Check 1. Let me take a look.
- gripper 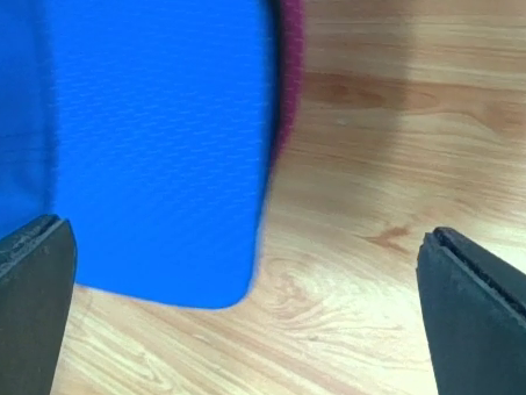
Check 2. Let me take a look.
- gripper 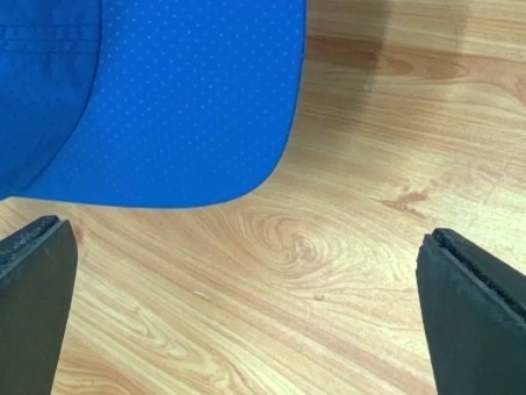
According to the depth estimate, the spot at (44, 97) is 11.5 inches from the camera.
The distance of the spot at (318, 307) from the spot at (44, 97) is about 6.6 inches.
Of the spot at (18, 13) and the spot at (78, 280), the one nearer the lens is the spot at (18, 13).
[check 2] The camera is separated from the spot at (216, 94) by 11.8 inches.
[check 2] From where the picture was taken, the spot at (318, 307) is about 14.8 inches away.
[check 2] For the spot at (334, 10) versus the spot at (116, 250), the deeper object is the spot at (116, 250).
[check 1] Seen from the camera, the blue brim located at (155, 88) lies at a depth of 9.5 inches.
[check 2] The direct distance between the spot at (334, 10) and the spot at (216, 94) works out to 4.2 inches.
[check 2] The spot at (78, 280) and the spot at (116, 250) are 1.8 inches apart.
